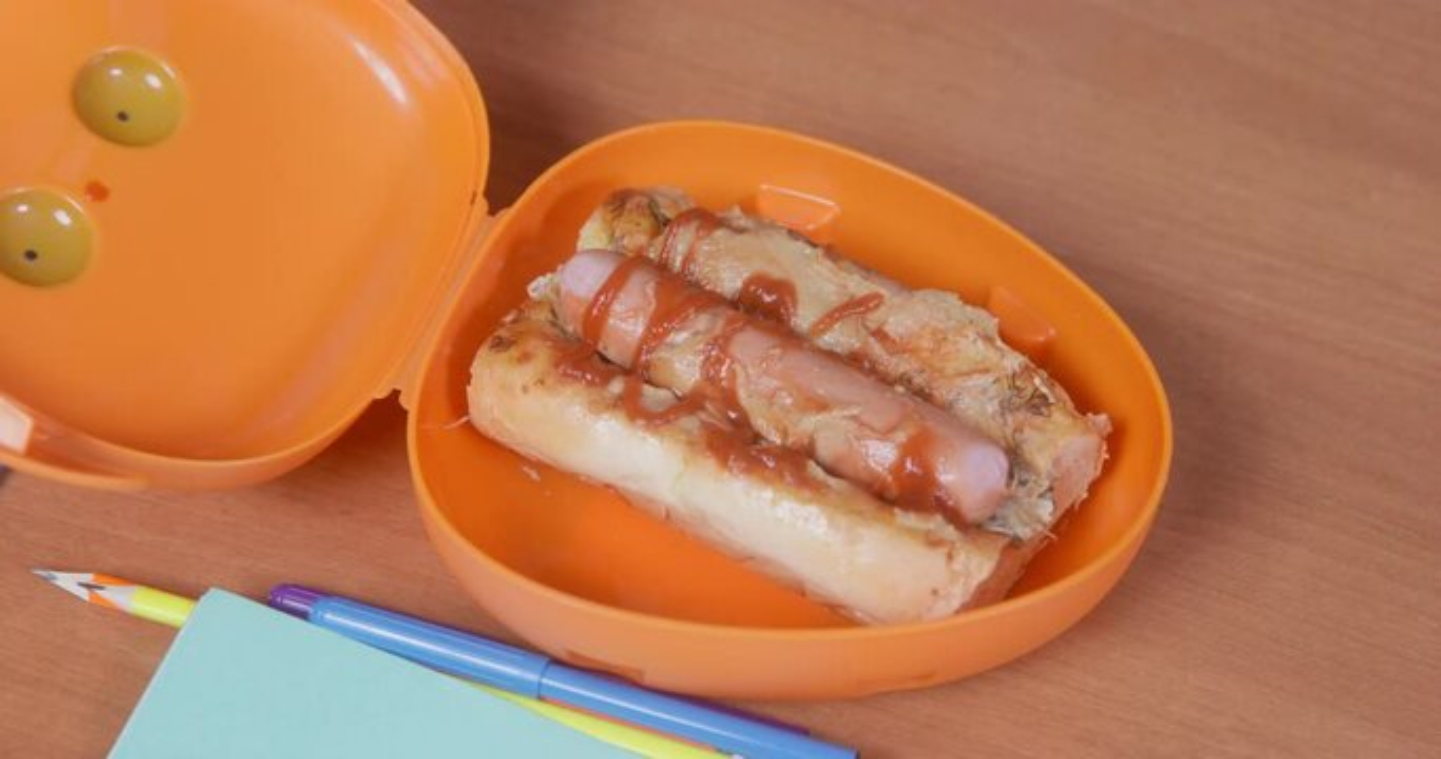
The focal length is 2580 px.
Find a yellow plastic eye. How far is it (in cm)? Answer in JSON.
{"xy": [127, 98], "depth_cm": 64.2}
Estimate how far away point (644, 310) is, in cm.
61.6
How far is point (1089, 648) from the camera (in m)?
0.614
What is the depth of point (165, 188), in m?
0.637
